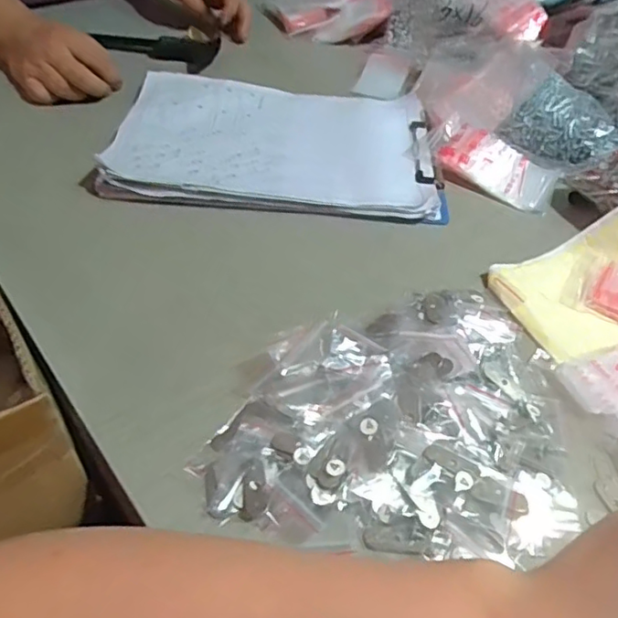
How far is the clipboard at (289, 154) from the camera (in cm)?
58.0
